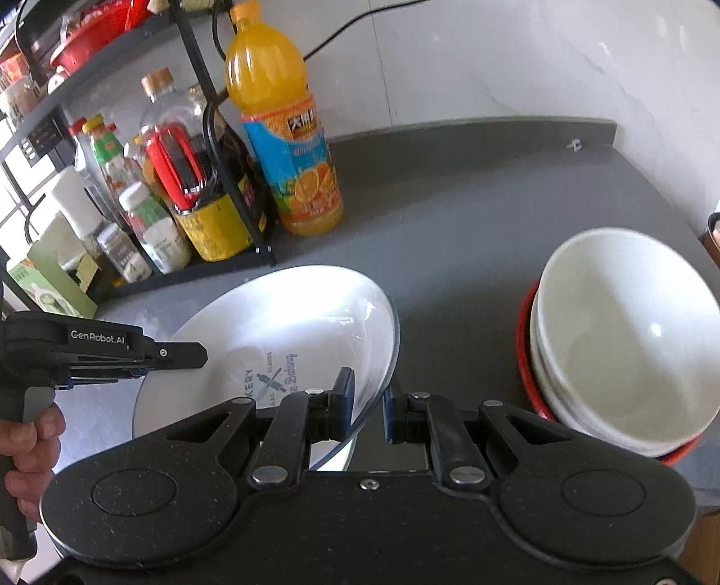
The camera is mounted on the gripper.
**Question:** how far the orange juice bottle at pixel (288, 144) from the bench at pixel (473, 216)
I need it in millimetres. Just the number.
**Answer:** 232

**Question:** Compared to the orange juice bottle at pixel (288, 144), how much farther from the lens is the point at (437, 49) in millimetres? Just the number.
**Answer:** 67

**Question:** Tell me the distance from the viewpoint to the point at (110, 443). I need it in millimetres. Just the number.
**Answer:** 271

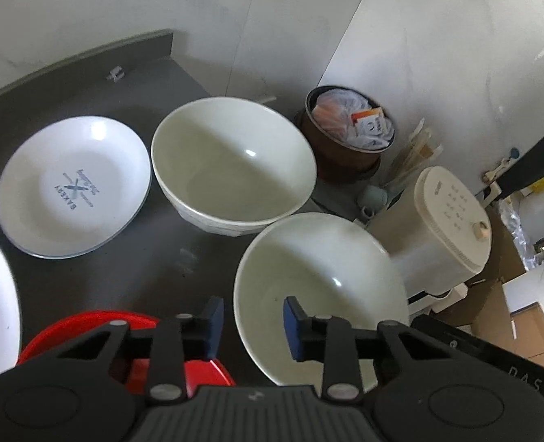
**Question:** how far the grey counter at pixel (176, 253) from the red bowl at pixel (65, 327)
I need it in millimetres. Just the number.
**Answer:** 143

**Question:** Compared to the point at (476, 343), how much farther from the lens is the grey counter at pixel (176, 253) in millimetres? Just the number.
**Answer:** 150

**Question:** Tell me the distance from the viewpoint to the red bowl at pixel (65, 327). I need it in millimetres. Just the number.
**Answer:** 156

